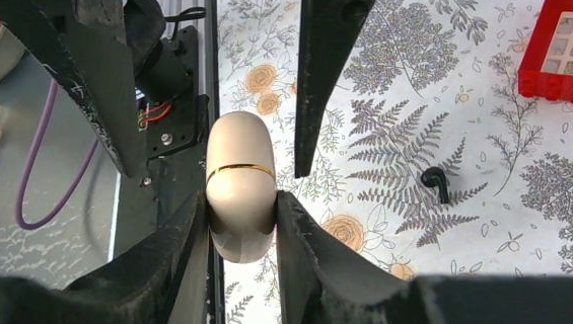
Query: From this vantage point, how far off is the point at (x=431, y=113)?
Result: 395 mm
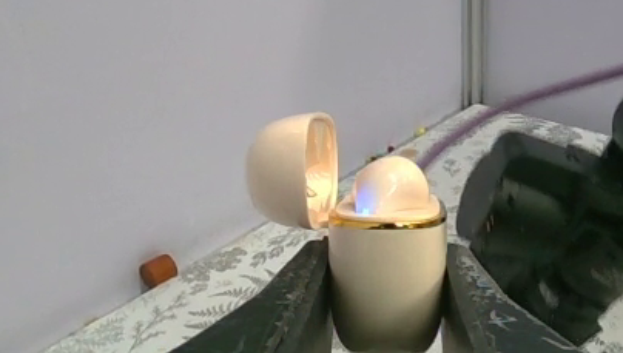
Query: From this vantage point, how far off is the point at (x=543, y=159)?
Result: 351 mm
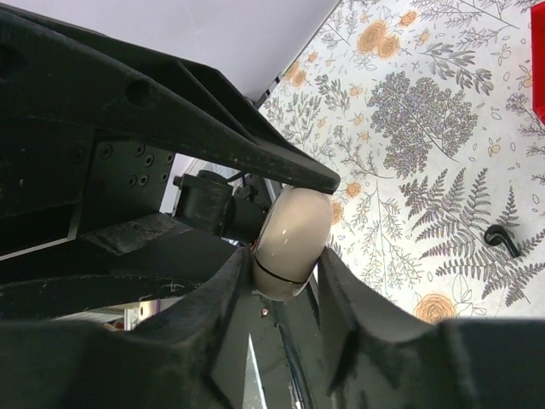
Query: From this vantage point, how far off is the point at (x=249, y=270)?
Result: 126 mm
